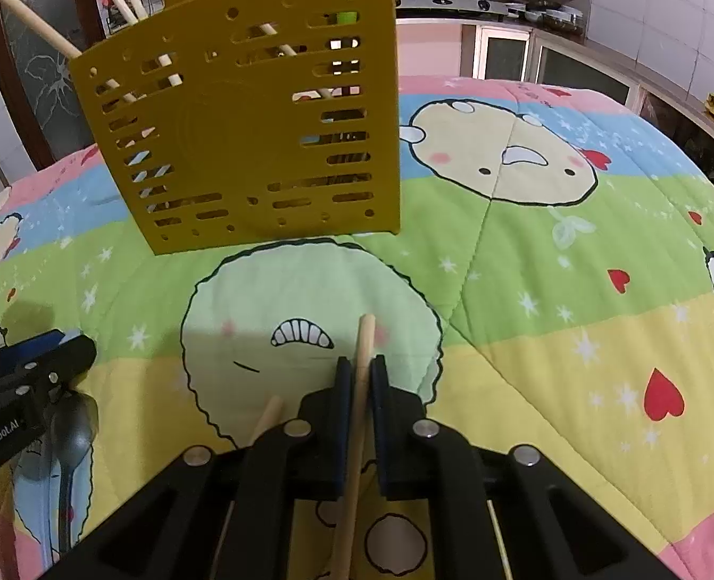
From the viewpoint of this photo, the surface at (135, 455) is 10 cm away.
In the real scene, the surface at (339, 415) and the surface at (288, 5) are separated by 14 cm, point to point.
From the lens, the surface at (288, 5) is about 8 cm away.
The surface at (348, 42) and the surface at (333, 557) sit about 18 cm from each other.
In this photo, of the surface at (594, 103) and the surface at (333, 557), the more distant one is the surface at (594, 103).
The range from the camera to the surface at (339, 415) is 9 cm.
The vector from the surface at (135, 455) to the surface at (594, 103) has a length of 50 cm.
